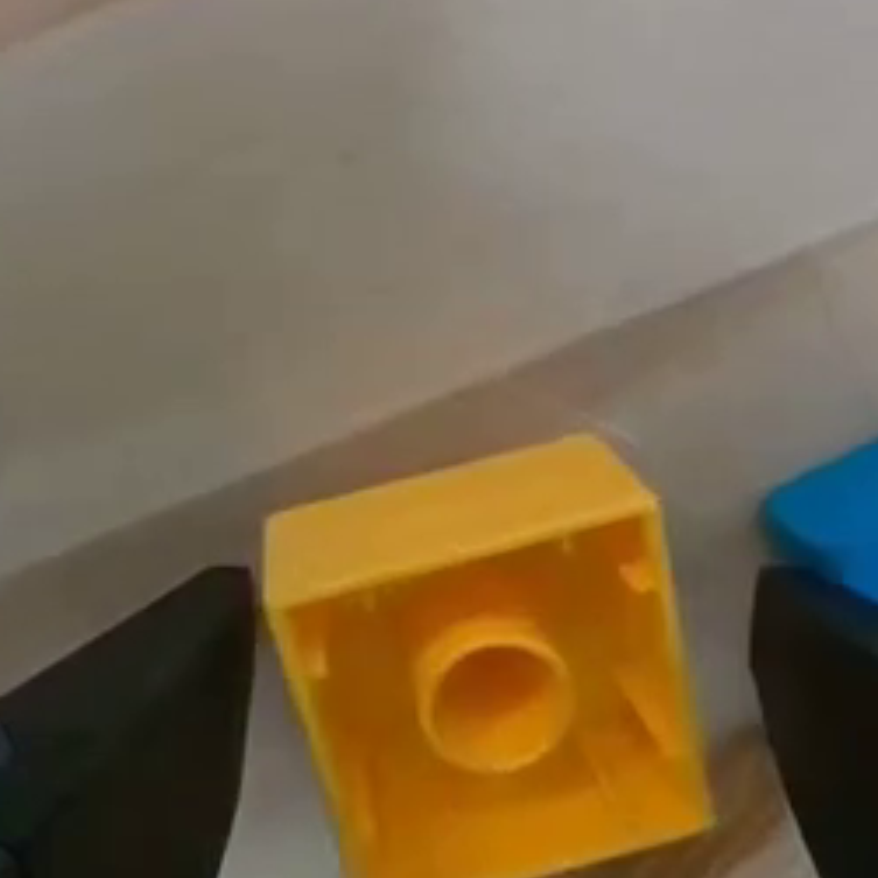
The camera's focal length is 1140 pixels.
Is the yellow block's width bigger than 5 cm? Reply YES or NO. NO.
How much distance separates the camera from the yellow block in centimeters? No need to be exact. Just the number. 10
